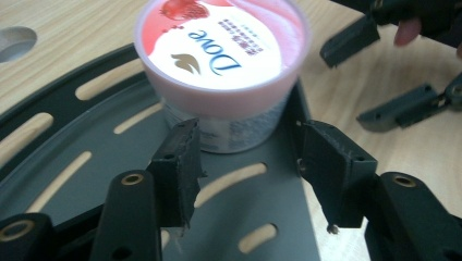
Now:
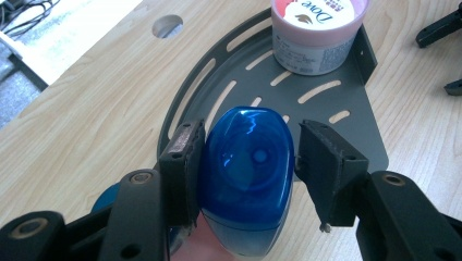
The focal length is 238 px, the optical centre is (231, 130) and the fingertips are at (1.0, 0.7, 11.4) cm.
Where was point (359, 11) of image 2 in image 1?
[288, 59]
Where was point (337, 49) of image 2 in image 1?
[254, 121]
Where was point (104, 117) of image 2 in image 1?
out of view
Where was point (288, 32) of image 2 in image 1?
[160, 87]
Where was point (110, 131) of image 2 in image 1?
out of view
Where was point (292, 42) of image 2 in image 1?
[173, 104]
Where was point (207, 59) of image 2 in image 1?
[27, 111]
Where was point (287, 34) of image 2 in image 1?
[160, 90]
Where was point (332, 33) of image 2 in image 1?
[240, 96]
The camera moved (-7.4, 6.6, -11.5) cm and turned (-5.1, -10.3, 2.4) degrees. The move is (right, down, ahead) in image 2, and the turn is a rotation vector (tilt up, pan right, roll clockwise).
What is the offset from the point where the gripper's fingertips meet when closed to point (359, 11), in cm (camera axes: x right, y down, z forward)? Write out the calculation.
In image 1: (288, 59)
Lens distortion: small
Corrected for the turn = (288, 59) rotated by (5.1, 10.3, -2.4) degrees = (335, 26)
Parallax in x = 335 − 359 = -24 px
Pixels from centre = 335 − 231 = 104 px
Depth = (focal length × move right − pixels from centre × move ahead) ÷ parallax = (238 × (-7.4) − 104 × (-11.5)) ÷ (-24) = (-1761.2 − (-1196)) ÷ (-24) = -565.2 ÷ (-24) = 23.6 cm
Right of the camera ≈ 12.9 cm
Down from the camera ≈ -12.1 cm
Offset = (right, down, depth) − fingertips = (12.9, -12.1, 23.6) − (1.0, 0.7, 11.4) = (11.9, -12.8, 12.2) cm
Between the fingers? no
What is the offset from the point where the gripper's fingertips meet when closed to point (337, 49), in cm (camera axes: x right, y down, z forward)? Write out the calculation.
In image 1: (254, 121)
Lens distortion: small
Corrected for the turn = (254, 121) rotated by (5.1, 10.3, -2.4) degrees = (298, 97)
Parallax in y = 97 − 49 = 48 px
Pixels from centre = 97 − 130 = -33 px
Depth = (focal length × move down − pixels from centre × move ahead) ÷ parallax = (238 × 6.6 − (-33) × (-11.5)) ÷ 48 = (1570.8 − 379.5) ÷ 48 = 1191.3 ÷ 48 = 24.8 cm
Right of the camera ≈ 11.2 cm
Down from the camera ≈ -8.6 cm
Offset = (right, down, depth) − fingertips = (11.2, -8.6, 24.8) − (1.0, 0.7, 11.4) = (10.2, -9.3, 13.4) cm
Between the fingers? no
